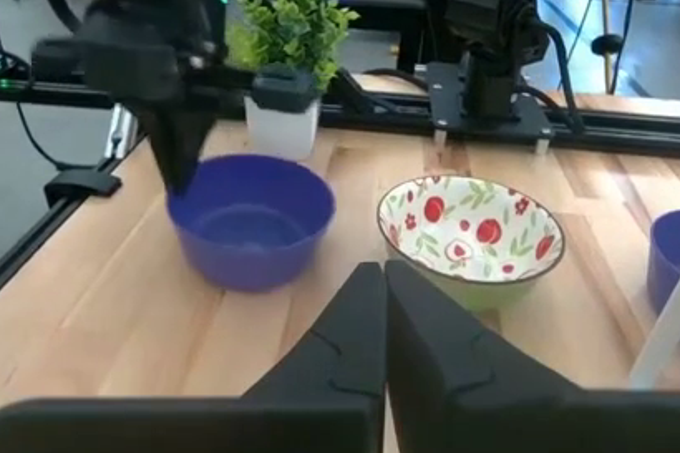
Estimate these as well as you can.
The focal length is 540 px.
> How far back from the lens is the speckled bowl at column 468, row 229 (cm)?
Maybe 39.9 centimeters.
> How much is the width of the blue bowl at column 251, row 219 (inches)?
About 4.5 inches.
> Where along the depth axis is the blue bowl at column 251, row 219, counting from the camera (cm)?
It's roughly 43.6 centimeters from the lens.
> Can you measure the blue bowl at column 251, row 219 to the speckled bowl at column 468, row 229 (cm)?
~17.0 centimeters
